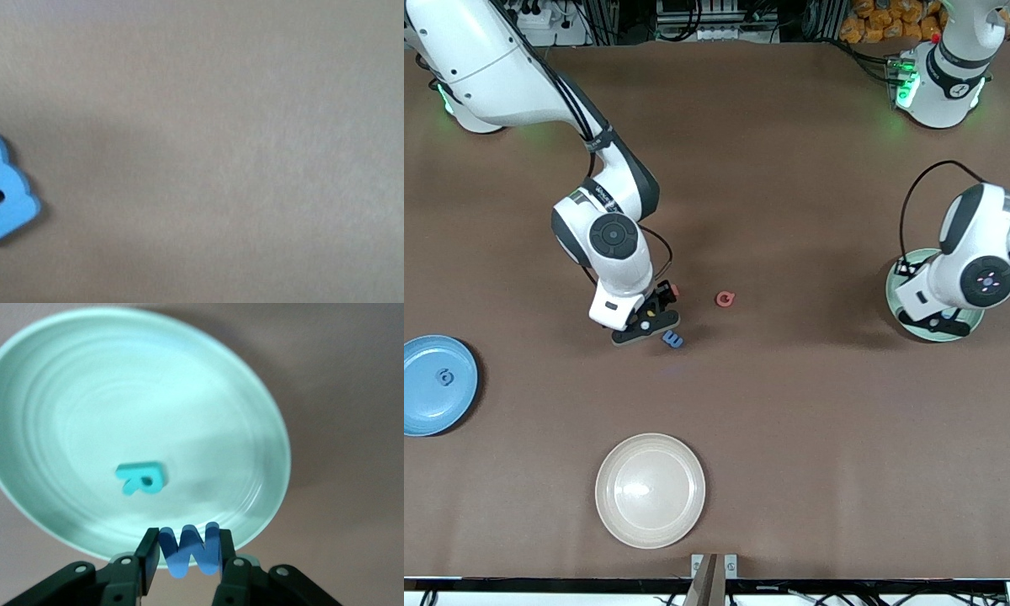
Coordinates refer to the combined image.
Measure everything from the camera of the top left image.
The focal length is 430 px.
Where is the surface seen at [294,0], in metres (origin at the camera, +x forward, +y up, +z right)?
(0.153, 0.050, 0.030)

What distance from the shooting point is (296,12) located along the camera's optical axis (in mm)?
153

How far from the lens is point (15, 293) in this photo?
13.5 centimetres

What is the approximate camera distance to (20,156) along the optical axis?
0.136m

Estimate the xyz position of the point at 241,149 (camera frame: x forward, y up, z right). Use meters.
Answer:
(0.149, 0.000, 0.013)

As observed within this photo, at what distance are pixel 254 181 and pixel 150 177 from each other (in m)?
0.036

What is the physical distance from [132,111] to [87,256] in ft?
0.170

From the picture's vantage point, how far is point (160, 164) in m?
0.144

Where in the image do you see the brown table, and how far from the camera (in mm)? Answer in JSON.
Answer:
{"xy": [287, 128], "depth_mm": 152}

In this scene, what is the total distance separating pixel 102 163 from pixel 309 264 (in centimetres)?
8.1

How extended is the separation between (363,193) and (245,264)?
0.158 ft

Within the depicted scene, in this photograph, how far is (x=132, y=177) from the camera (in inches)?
5.62

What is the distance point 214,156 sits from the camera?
14.8 cm

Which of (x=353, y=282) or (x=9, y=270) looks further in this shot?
(x=353, y=282)

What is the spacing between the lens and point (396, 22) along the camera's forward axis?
15.9 cm

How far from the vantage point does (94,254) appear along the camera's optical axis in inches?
5.51

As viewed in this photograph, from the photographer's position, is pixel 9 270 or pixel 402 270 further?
pixel 402 270
